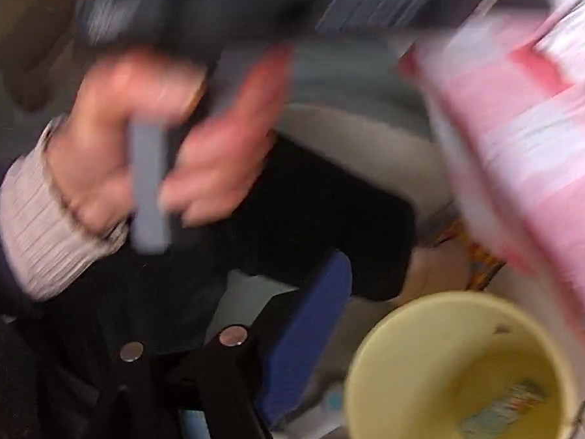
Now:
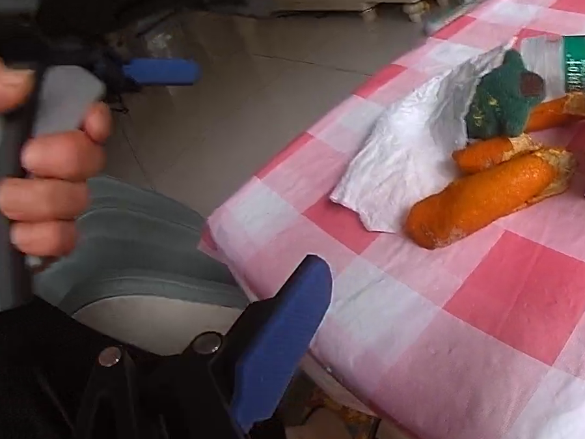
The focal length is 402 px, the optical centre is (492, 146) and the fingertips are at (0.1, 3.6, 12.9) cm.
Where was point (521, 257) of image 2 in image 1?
out of view
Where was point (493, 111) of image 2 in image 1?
out of view
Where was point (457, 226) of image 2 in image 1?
out of view
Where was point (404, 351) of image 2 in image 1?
[569, 183]
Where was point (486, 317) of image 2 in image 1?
out of view
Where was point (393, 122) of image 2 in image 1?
out of view
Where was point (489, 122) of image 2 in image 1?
out of view
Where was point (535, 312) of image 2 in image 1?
out of view
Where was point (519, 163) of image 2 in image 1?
out of view
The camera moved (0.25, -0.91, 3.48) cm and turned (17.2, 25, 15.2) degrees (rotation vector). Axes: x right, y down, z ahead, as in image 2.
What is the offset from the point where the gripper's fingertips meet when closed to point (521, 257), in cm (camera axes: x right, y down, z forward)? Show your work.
Match in image 1: out of view, so can't triangulate
Depth by eye ≈ 18.9 cm
Right of the camera ≈ 1.4 cm
Down from the camera ≈ 5.4 cm
From the fingertips = (right, down, depth) − fingertips = (1.4, 5.4, 18.9) − (0.1, 3.6, 12.9) = (1.3, 1.8, 6.0) cm
Between the fingers? no
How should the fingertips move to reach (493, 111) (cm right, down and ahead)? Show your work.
Match in image 1: out of view, so can't triangulate
Depth by eye ≈ 23.4 cm
Right of the camera = (x − centre x) × depth / focal length = (493 − 492) × 23.4 / 402 = 0.1 cm
Down from the camera = (y − centre y) × depth / focal length = (111 − 146) × 23.4 / 402 = -2.0 cm
From the fingertips = (right, down, depth) − fingertips = (0.1, -2.0, 23.4) − (0.1, 3.6, 12.9) = (0.0, -5.6, 10.5) cm
Between the fingers? no
